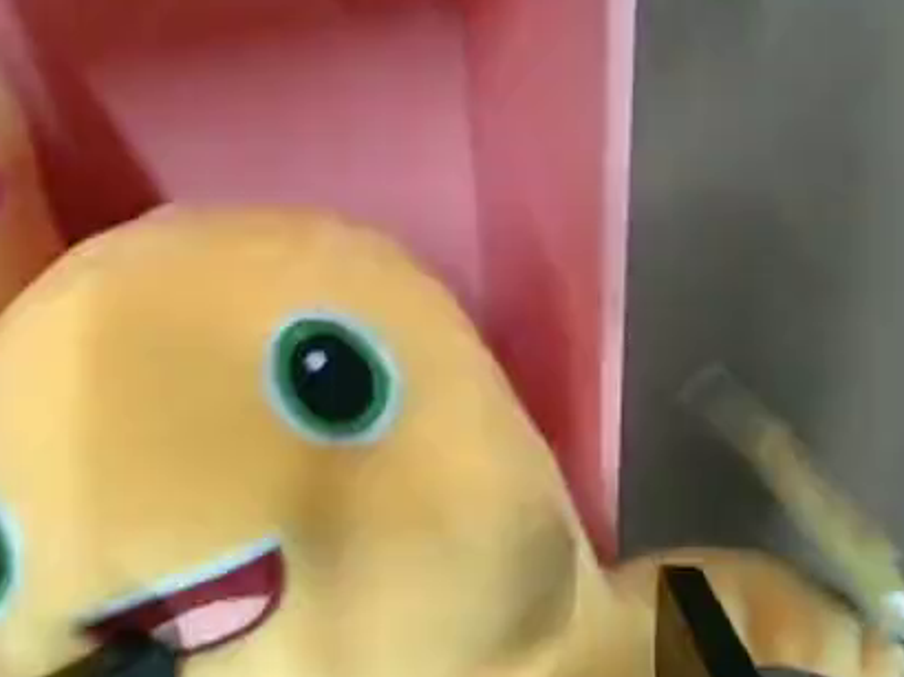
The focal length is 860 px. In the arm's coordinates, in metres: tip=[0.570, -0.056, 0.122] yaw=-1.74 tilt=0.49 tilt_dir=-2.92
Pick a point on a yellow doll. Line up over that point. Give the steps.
Yellow doll: pixel (261, 490)
Spot straight below the gripper: (415, 580)
Offset right in the picture ≈ -0.022 m
Offset up in the picture ≈ 0.038 m
Picture right, in the arm's axes = (cos(yaw), sin(yaw)) = (cos(-1.74), sin(-1.74)) = (-0.168, -0.986)
Picture up, in the arm's axes = (-sin(yaw), cos(yaw)) = (0.986, -0.168)
Move = offset right × picture right + offset up × picture up = -0.022 × (-0.168, -0.986) + 0.038 × (0.986, -0.168) = (0.041, 0.015) m
New position = tip + move = (0.570, -0.056) + (0.041, 0.015) = (0.611, -0.041) m
Length of the move = √(0.041² + 0.015²) = 0.044 m
Lined up before the move (within 0.02 m)? 0.044 ≥ 0.02, so no
